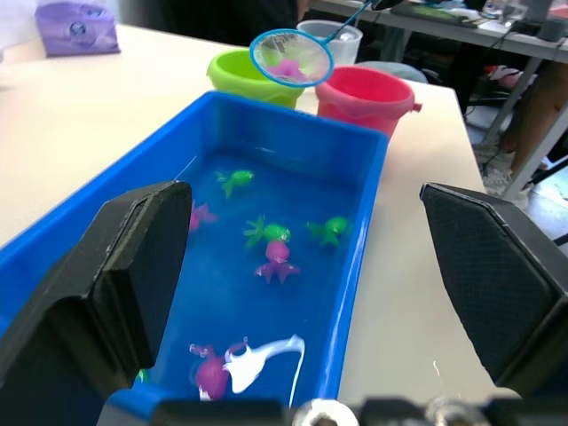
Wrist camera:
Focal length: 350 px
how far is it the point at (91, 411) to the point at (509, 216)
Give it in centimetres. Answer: 8.7 centimetres.
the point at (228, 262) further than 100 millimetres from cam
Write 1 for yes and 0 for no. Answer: 1
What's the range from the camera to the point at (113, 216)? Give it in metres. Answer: 0.067 metres.
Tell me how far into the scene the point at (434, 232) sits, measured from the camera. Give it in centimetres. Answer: 9.4 centimetres.
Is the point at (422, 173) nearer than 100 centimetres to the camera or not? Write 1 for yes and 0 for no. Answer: 1
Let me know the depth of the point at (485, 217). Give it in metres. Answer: 0.070 metres.
